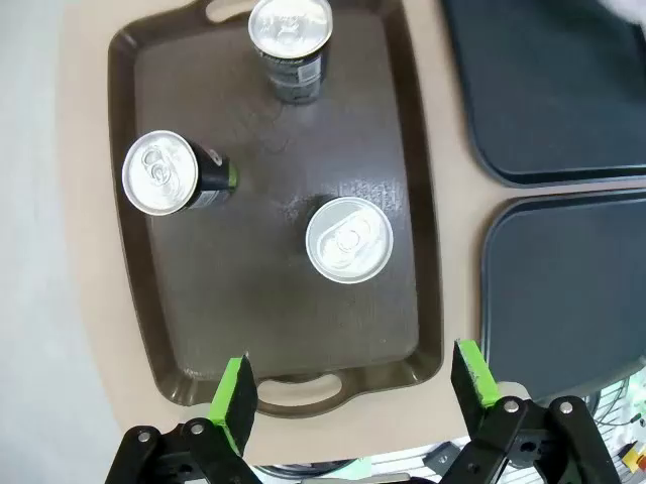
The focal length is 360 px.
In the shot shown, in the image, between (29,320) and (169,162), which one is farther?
(29,320)

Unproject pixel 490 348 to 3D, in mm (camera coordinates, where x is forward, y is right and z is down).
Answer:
(366, 175, 96)

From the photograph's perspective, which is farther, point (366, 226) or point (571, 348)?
point (571, 348)

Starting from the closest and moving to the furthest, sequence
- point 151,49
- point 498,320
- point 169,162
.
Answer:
point 169,162
point 151,49
point 498,320

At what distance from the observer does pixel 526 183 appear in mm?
334

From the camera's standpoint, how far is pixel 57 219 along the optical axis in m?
0.311

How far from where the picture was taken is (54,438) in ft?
1.208

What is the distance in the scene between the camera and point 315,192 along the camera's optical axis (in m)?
0.323

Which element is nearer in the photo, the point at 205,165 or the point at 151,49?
the point at 205,165

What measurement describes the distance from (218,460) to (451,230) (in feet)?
1.017

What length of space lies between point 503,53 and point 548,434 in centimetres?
36.8

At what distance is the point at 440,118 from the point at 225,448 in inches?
12.91

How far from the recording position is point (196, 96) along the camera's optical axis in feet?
0.980

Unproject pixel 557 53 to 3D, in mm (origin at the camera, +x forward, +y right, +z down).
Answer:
(310, 259, -236)

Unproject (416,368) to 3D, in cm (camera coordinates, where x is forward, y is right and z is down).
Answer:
(35.2, 8.7, 10.9)

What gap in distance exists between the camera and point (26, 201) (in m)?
0.303

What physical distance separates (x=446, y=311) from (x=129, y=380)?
0.354 meters

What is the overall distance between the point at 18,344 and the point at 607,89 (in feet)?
2.649

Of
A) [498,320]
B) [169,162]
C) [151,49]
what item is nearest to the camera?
[169,162]

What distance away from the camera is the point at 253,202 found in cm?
32.1

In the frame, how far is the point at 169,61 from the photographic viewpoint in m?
0.289

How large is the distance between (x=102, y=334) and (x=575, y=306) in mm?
545

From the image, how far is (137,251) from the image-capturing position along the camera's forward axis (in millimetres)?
310
